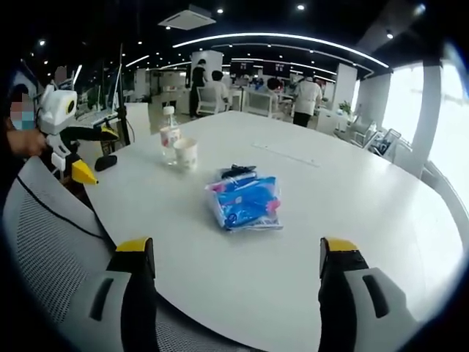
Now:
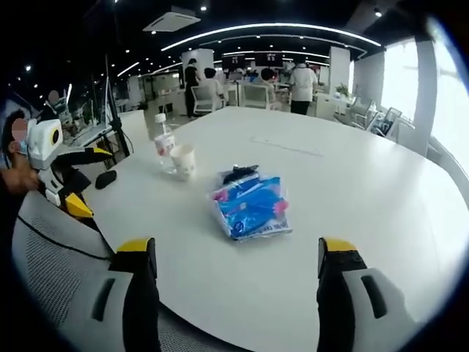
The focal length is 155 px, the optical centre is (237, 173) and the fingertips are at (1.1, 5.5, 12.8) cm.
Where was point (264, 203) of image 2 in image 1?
[258, 200]
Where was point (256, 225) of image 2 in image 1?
[249, 219]
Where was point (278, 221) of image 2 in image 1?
[269, 217]
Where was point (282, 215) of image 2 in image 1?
[274, 213]
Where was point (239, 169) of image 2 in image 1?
[237, 168]
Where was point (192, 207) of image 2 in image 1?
[190, 197]
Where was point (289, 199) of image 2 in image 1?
[281, 199]
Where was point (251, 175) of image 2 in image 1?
[249, 174]
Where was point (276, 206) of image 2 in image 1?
[269, 204]
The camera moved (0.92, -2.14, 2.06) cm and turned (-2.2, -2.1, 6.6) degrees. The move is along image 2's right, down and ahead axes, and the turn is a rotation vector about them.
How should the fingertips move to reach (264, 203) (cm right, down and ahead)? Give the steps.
Same point in image 1: (258, 200)
Lens distortion: too large to triangulate
Depth ≈ 28.0 cm
Right of the camera ≈ 5.0 cm
Down from the camera ≈ 5.7 cm
From the fingertips = (right, down, depth) - fingertips = (5.0, 5.7, 28.0) - (1.1, 5.5, 12.8) = (3.9, 0.2, 15.2) cm
Would the fingertips close on that exact spot? no
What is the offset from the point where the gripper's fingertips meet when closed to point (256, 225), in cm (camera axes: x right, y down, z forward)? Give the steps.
Same point in image 1: (249, 219)
Lens distortion: too large to triangulate
Depth ≈ 26.0 cm
Right of the camera ≈ 3.5 cm
Down from the camera ≈ 9.2 cm
From the fingertips = (right, down, depth) - fingertips = (3.5, 9.2, 26.0) - (1.1, 5.5, 12.8) = (2.4, 3.7, 13.2) cm
Would the fingertips close on that exact spot? no
